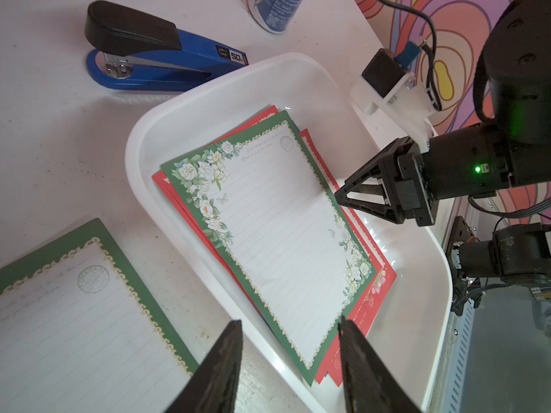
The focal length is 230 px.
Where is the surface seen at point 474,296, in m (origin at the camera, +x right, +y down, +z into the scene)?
(0.402, 0.169, 0.442)

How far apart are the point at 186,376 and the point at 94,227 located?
138mm

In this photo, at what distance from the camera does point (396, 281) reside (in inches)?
13.32

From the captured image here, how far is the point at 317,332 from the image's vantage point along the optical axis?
0.264 m

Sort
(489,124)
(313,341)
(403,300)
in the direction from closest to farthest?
1. (489,124)
2. (313,341)
3. (403,300)

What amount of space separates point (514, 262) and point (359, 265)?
10.23 inches

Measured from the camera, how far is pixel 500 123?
0.155m

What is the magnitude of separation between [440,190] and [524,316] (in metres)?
0.626

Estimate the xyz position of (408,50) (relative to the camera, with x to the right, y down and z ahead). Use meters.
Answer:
(0.119, -0.131, 0.197)

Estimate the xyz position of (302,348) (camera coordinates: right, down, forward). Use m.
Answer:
(0.030, 0.144, 0.251)

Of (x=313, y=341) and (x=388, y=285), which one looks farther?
(x=388, y=285)

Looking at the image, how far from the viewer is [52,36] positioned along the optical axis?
0.718 ft

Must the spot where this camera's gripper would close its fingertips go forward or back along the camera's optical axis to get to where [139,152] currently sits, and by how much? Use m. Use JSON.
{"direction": "forward", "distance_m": 0.066}

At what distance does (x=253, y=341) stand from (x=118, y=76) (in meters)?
0.251

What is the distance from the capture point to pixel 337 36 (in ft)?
1.438

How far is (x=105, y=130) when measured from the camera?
22.0 cm

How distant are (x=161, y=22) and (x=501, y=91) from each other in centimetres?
26.7

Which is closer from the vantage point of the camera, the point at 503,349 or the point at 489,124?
the point at 489,124

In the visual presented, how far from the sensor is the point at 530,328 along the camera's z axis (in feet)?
1.750

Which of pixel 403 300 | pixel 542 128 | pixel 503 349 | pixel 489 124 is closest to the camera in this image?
pixel 542 128

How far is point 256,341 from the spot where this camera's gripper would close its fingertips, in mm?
86

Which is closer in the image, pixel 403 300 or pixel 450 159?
pixel 450 159

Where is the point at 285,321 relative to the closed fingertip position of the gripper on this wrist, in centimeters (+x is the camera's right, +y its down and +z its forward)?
(0.5, 6.6, 15.4)

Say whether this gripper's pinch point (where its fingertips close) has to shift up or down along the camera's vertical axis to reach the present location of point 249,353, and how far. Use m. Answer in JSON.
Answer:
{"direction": "down", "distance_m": 0.085}

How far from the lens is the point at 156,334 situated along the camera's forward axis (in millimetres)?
198

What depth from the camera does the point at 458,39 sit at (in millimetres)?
476

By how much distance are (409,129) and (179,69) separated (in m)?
0.235
